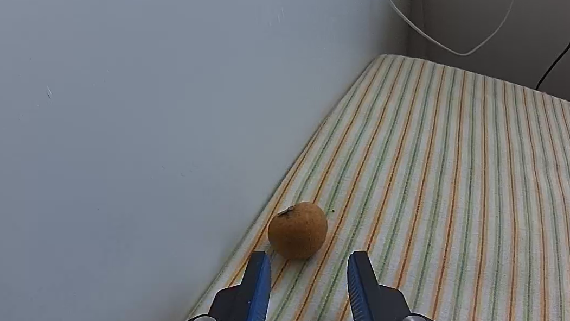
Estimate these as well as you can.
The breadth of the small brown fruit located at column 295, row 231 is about 2.6 cm.
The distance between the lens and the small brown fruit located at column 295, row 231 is 13.8 cm.
